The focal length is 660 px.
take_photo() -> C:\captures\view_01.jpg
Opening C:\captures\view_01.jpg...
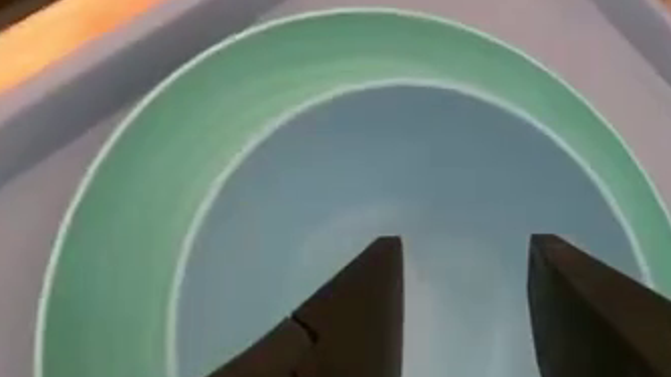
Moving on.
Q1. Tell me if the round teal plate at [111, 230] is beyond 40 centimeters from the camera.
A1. No

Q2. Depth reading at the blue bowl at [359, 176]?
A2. ~22.3 centimeters

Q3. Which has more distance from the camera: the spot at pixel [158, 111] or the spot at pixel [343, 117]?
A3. The spot at pixel [158, 111]

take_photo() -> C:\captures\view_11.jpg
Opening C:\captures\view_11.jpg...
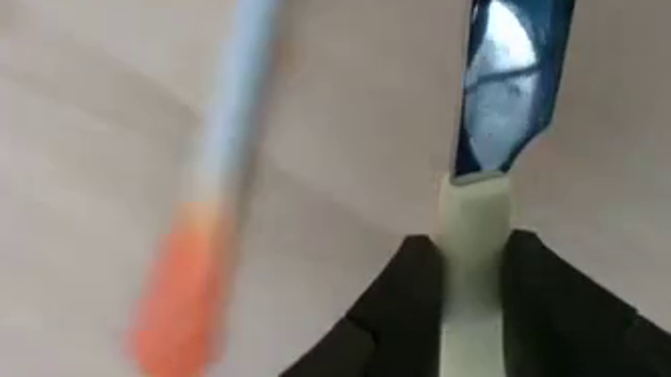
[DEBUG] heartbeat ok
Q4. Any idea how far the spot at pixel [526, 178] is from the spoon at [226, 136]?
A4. ~5.9 centimeters

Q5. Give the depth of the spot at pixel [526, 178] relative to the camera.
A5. ~11.8 centimeters

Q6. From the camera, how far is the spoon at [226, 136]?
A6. ~13.2 centimeters

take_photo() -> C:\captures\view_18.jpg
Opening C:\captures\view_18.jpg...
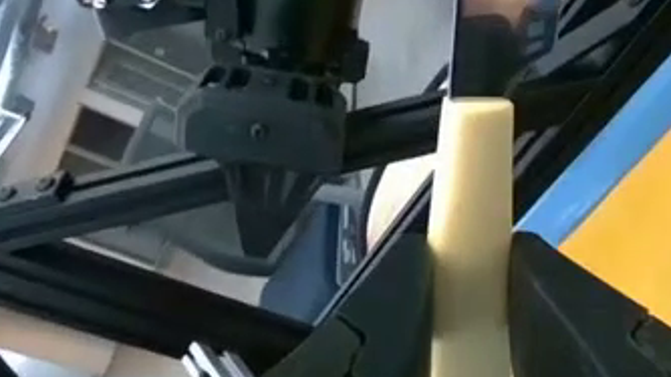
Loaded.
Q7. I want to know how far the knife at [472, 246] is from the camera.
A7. ~9.7 centimeters

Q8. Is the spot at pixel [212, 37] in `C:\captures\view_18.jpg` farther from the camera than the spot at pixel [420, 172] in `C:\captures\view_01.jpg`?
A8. Yes

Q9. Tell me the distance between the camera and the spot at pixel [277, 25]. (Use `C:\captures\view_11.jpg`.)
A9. ~11.7 centimeters

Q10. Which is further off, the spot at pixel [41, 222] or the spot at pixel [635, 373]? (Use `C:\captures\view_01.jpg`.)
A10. The spot at pixel [41, 222]

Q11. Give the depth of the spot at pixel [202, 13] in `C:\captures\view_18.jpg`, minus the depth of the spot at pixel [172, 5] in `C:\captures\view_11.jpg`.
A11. 14.3 centimeters

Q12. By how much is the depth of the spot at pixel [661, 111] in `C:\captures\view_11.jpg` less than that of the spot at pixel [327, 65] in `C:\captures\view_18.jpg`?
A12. 16.0 centimeters

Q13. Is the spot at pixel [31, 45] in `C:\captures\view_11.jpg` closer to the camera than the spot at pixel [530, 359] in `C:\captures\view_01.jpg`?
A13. Yes

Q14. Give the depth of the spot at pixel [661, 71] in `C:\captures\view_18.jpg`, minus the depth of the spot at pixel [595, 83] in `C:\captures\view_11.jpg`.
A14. 11.2 centimeters

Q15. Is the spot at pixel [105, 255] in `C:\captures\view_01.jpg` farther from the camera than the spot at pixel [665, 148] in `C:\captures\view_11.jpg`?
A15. Yes

